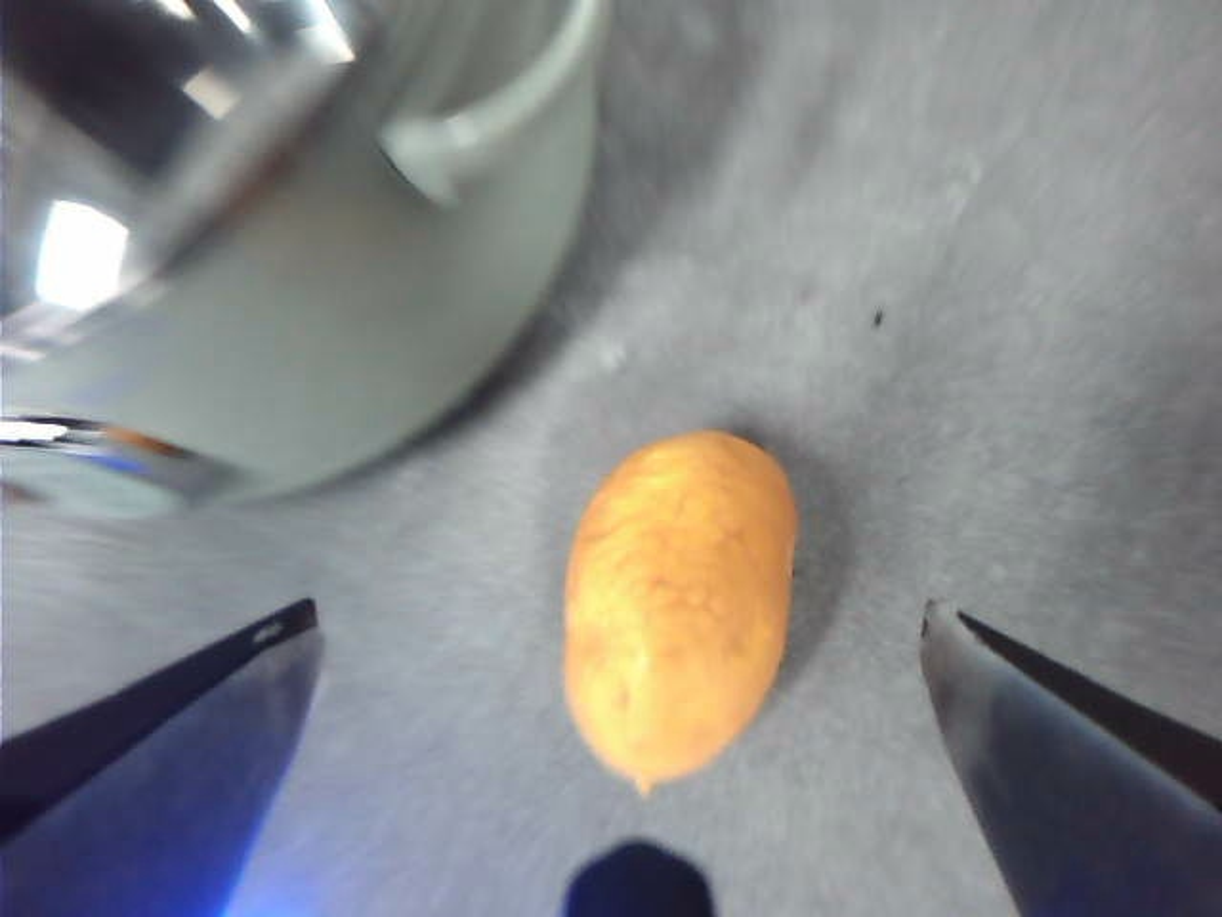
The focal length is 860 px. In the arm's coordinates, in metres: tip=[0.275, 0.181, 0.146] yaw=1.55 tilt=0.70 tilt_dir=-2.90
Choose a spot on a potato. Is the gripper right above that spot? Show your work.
Potato: at (678, 598)
Spot straight below the gripper: (681, 654)
Gap right in the image: about 0.000 m
Gap up in the image: about 0.013 m
Image right, in the arm's axes = (cos(yaw), sin(yaw)) = (cos(1.55), sin(1.55)) = (0.021, 1.000)
Image up, in the arm's axes = (-sin(yaw), cos(yaw)) = (-1.000, 0.021)
Move = gap right * image right + gap up * image up = 0.000 * (0.021, 1.000) + 0.013 * (-1.000, 0.021) = (-0.013, 0.000) m
Goal = tip + move = (0.275, 0.181) + (-0.013, 0.000) = (0.262, 0.181) m
Distance to move = sqrt((-0.013)^2 + 0.000^2) = 0.013 m
Lined up (within 0.02 m)? 0.013 < 0.02, so yes
